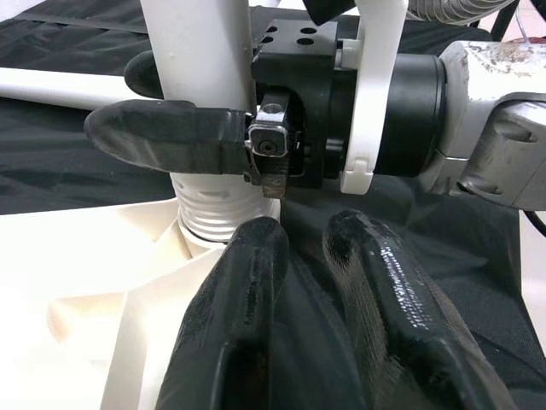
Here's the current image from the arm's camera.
**Question:** Depth to point 265,37, please. I need it in centimetres.
**Answer:** 12.4

**Question:** Depth to the ribbed white socket seen at 213,214, please. I need it in centimetres.
**Answer:** 17.2

**Question:** Depth to point 461,84, please. I need it in centimetres.
**Answer:** 10.7

**Question:** Depth to point 430,122, please. I need it in centimetres.
**Answer:** 11.6

**Question:** Depth to point 80,48, please. I need it in centimetres.
**Answer:** 42.2

**Question:** Depth to point 322,153, please. I need it in centimetres.
**Answer:** 12.3

**Question:** How far into the scene is point 87,202, counting from the camera, in centimetres?
**Answer:** 25.2

